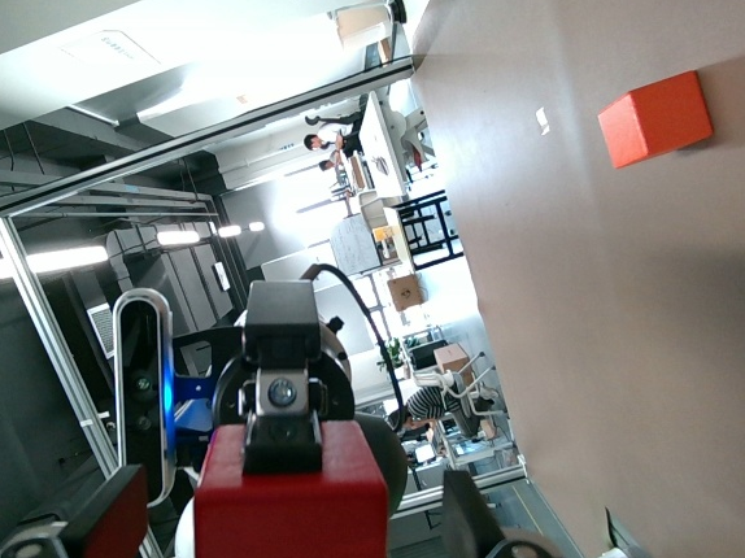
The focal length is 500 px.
Which side would I find the red block at column 659, row 117 on relative to my fingers, left or right? Answer: Right.
By how much should the gripper move forward to bring its tips level with the red block at column 659, row 117? Answer in meters. Answer: 0.213 m.
Along the gripper frame's vertical axis, how far is the red block at column 659, row 117 from where the gripper points? Answer in meters. Answer: 0.166 m up.
